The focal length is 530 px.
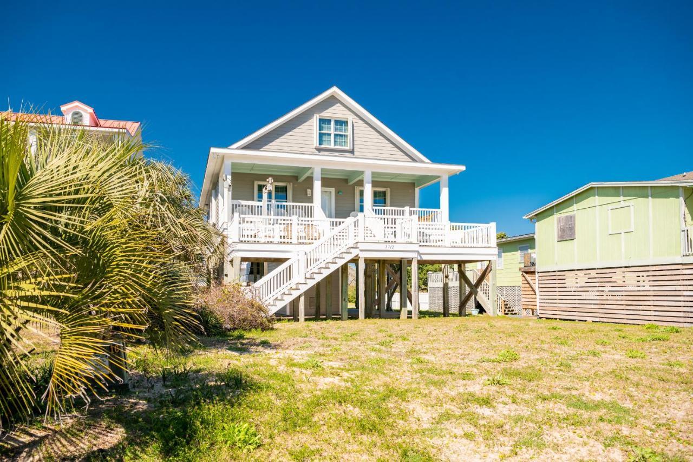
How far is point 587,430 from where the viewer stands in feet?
21.7

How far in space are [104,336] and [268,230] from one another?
43.8ft

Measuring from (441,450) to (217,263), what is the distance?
1296 cm

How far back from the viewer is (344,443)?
6.27 meters

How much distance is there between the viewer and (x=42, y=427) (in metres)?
5.86

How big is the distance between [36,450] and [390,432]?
12.7 ft

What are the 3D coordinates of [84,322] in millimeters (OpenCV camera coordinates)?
(-2139, 748, 4320)

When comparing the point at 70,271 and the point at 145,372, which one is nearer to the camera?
the point at 70,271

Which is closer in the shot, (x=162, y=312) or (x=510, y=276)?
(x=162, y=312)

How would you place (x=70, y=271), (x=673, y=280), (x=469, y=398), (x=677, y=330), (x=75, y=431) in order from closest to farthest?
(x=70, y=271) → (x=75, y=431) → (x=469, y=398) → (x=677, y=330) → (x=673, y=280)

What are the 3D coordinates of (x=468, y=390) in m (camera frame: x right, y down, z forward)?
(1.87, 2.44, 8.12)

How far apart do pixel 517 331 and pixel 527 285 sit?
16969mm

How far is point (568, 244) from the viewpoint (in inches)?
939

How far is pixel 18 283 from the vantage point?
403 centimetres

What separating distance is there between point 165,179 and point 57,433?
7163 mm

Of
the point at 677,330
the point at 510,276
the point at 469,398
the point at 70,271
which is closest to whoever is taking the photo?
the point at 70,271

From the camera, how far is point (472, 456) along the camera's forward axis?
6035 millimetres

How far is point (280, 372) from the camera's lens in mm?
8656

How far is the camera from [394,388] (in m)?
8.04

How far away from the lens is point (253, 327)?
48.1 ft

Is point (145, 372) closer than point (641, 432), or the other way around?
point (641, 432)

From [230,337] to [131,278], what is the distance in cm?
870

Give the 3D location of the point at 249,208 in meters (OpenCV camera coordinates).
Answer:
(-3.86, -0.89, 21.06)
